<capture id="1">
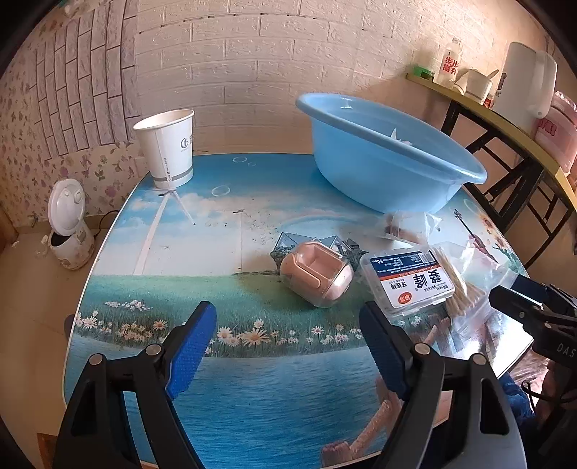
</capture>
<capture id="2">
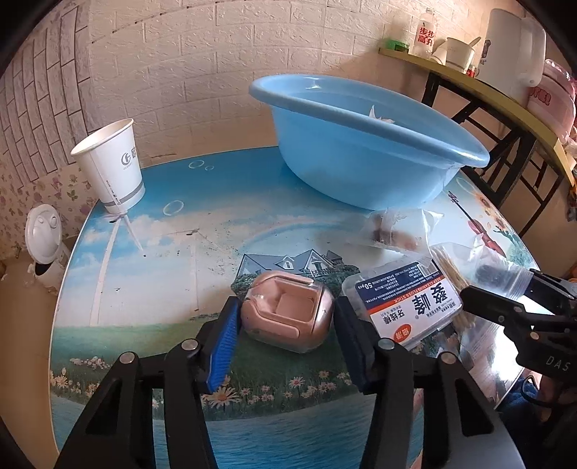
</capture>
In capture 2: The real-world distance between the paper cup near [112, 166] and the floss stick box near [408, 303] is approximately 25.6 cm.
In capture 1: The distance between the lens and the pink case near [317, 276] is 14.0 cm.
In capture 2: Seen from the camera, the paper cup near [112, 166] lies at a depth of 14.7 cm.
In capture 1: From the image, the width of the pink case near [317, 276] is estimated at 4.6 cm.
